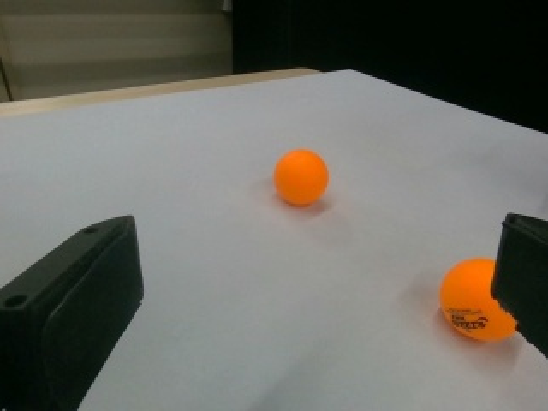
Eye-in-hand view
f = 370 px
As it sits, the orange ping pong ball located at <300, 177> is 4 cm tall.
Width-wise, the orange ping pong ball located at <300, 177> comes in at 4 cm.
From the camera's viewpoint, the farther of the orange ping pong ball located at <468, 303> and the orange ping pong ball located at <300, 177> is the orange ping pong ball located at <300, 177>.
